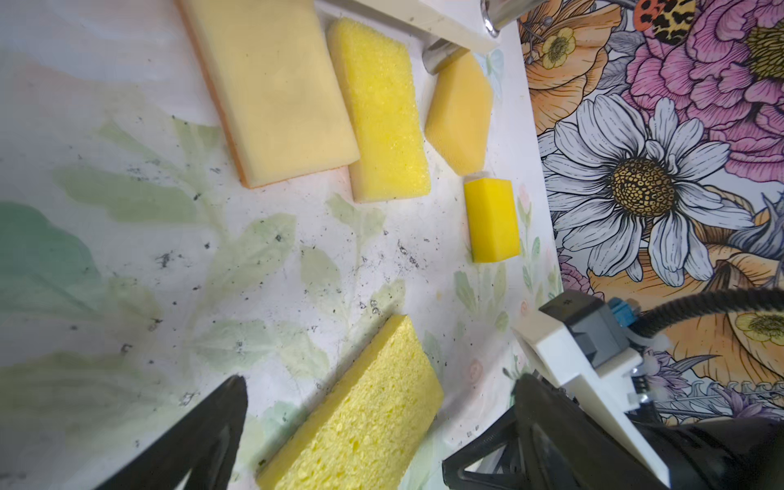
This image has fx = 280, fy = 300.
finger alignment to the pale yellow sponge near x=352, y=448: 1.6 cm to the left, 9.1 cm down
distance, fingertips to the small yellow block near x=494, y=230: 24.0 cm
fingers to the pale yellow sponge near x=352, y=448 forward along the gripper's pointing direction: 3.2 cm
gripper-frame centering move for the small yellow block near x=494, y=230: 12.3 cm to the right, 3.9 cm down
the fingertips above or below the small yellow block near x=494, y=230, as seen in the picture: below
